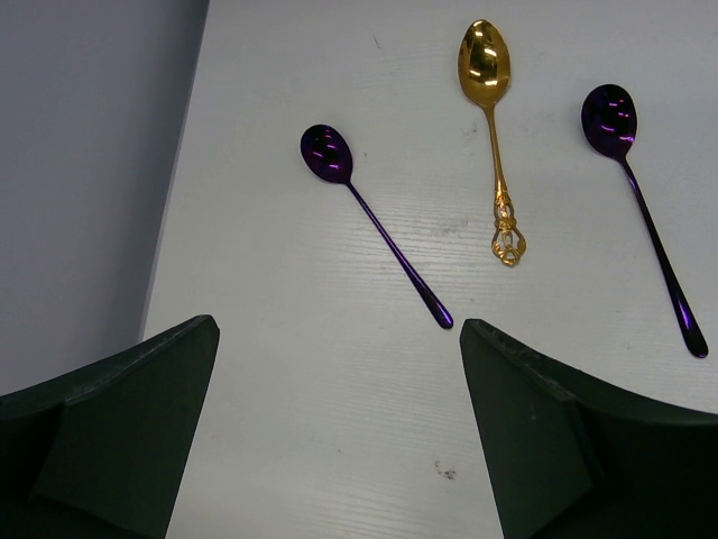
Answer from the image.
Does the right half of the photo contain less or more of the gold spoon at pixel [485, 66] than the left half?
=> more
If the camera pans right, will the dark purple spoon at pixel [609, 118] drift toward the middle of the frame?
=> yes
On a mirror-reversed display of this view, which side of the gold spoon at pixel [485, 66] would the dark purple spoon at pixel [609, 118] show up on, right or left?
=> left
